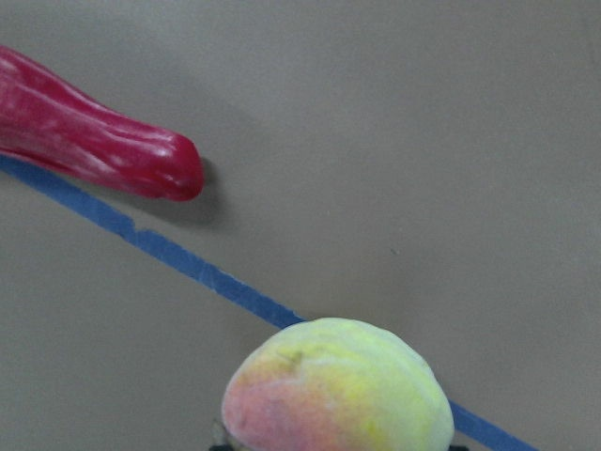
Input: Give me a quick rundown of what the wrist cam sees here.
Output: A plain grey-brown surface with a strip of tape running diagonally across it. A glossy elongated object, likely a toy pepper, comes in from the left edge, and a rounded fruit-like object sits at the bottom, cut off by the frame. Most of the upper right is empty surface.
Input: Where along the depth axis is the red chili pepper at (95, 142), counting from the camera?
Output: Around 15.7cm.
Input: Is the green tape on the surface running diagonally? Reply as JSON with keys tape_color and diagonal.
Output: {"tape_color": "blue", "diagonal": true}
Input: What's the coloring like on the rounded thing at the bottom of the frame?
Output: It's a blotchy blend of pale yellow-green and pinkish orange.
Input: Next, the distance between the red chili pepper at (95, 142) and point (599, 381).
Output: Around 22.8cm.
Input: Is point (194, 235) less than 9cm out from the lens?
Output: No.
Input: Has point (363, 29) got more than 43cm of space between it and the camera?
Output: No.
